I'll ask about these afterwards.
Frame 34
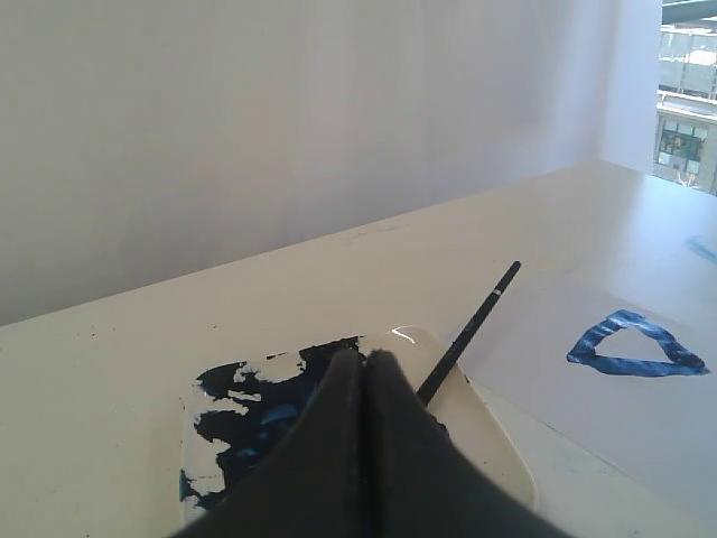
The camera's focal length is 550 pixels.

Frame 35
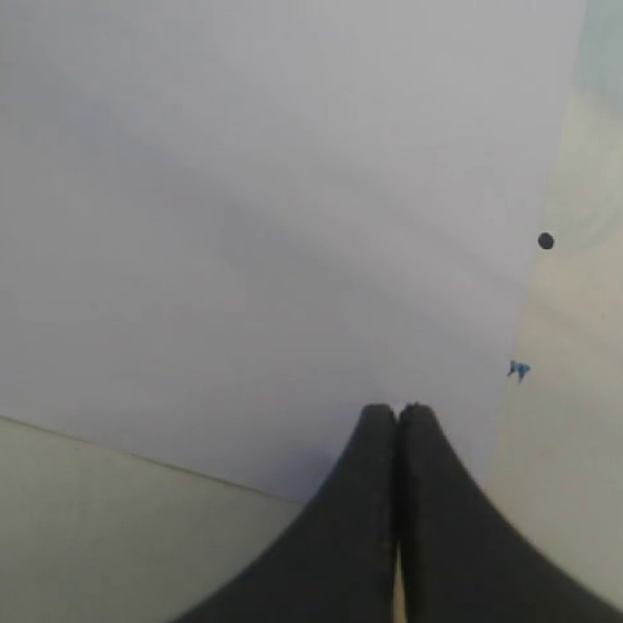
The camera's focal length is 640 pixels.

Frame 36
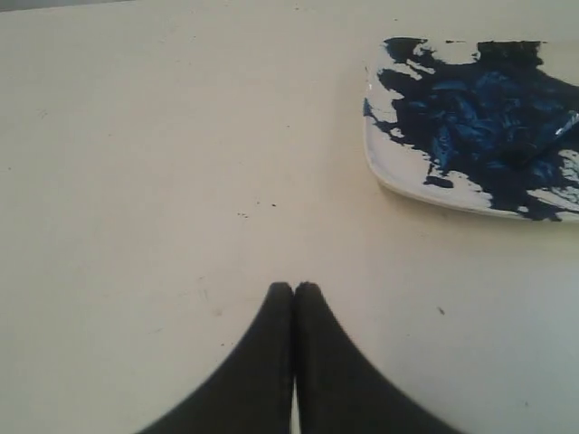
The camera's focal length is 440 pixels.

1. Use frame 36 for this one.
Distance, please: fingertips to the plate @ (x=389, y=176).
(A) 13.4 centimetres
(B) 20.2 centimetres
B
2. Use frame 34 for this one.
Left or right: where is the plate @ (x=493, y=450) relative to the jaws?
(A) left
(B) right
B
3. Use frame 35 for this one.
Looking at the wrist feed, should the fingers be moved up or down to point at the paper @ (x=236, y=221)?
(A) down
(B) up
B
